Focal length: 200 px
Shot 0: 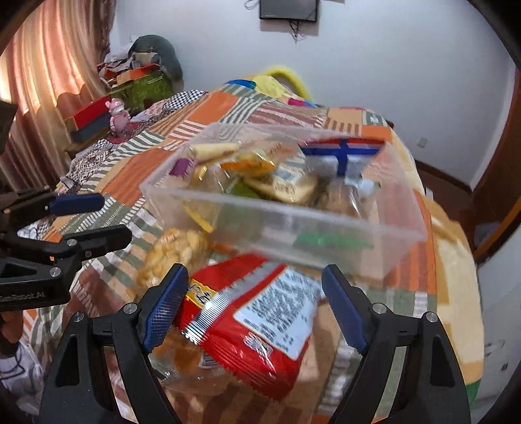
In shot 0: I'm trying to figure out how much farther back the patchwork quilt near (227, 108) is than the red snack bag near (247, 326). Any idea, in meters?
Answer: 0.509 metres
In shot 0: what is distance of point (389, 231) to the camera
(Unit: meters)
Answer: 0.117 metres
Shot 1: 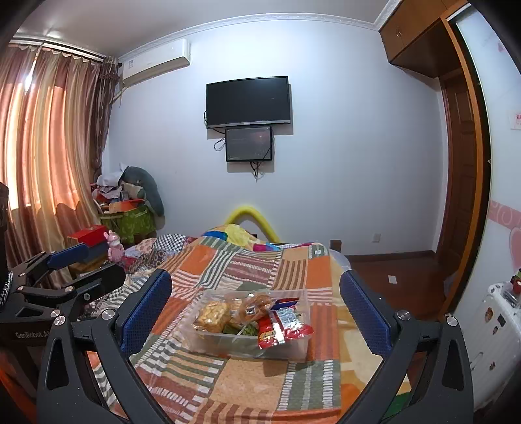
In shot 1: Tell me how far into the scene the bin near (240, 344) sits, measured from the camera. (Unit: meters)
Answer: 0.323 metres
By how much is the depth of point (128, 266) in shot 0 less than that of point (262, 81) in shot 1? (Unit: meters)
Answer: 1.229 metres
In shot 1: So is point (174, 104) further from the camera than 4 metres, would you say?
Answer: No
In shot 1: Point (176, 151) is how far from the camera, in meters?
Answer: 1.762 metres
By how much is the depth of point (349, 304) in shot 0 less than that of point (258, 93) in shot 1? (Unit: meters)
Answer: 1.383 metres
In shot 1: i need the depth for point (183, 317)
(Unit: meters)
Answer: 0.491 metres
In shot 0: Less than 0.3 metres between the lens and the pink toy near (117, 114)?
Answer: No
